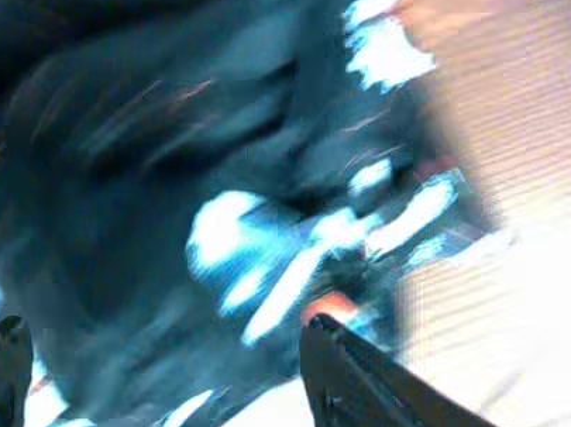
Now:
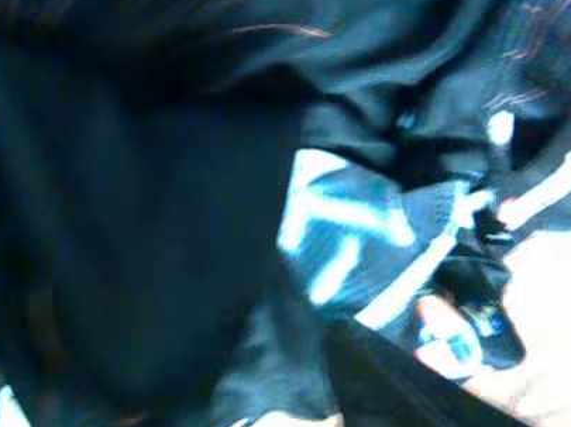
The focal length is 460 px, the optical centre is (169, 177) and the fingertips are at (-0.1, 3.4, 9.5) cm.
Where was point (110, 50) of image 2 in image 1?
[78, 147]
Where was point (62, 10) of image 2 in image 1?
[47, 125]
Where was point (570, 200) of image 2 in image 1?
[441, 226]
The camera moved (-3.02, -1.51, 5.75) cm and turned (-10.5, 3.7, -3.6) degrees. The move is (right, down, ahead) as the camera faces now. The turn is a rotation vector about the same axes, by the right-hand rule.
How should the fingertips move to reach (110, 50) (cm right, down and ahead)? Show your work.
In image 1: (78, 147)
Lens distortion: small
Without the rotation = (78, 147) rotated by (10.5, -3.7, 3.6) degrees = (48, 52)
Shift in x = 48 − 110 = -62 px
Pixels from centre = 48 − 169 = -121 px
Depth = (focal length × move right − pixels from centre × move ahead) / shift = (460 × (-3.02) − (-121) × 5.75) / (-62) = (-1389.2 − (-695.75)) / (-62) = -693.45 / (-62) = 11.2 cm
Right of the camera = (x − centre x) × depth / focal length = (110 − 169) × 11.2 / 460 = -1.4 cm
Down from the camera = (y − centre y) × depth / focal length = (50 − 177) × 11.2 / 460 = -3.1 cm
From the fingertips = (right, down, depth) − fingertips = (-1.4, -3.1, 11.2) − (-0.1, 3.4, 9.5) = (-1.3, -6.5, 1.7) cm
Would the fingertips close on that exact spot? no
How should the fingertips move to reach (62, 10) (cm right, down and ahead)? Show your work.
In image 1: (47, 125)
Lens distortion: small
Without the rotation = (47, 125) rotated by (10.5, -3.7, 3.6) degrees = (15, 26)
Shift in x = 15 − 62 = -47 px
Pixels from centre = 15 − 169 = -154 px
Depth = (focal length × move right − pixels from centre × move ahead) / shift = (460 × (-3.02) − (-154) × 5.75) / (-47) = (-1389.2 − (-885.5)) / (-47) = -503.7 / (-47) = 10.7 cm
Right of the camera = (x − centre x) × depth / focal length = (62 − 169) × 10.7 / 460 = -2.5 cm
Down from the camera = (y − centre y) × depth / focal length = (10 − 177) × 10.7 / 460 = -3.9 cm
From the fingertips = (right, down, depth) − fingertips = (-2.5, -3.9, 10.7) − (-0.1, 3.4, 9.5) = (-2.4, -7.3, 1.2) cm
Would the fingertips close on that exact spot? no
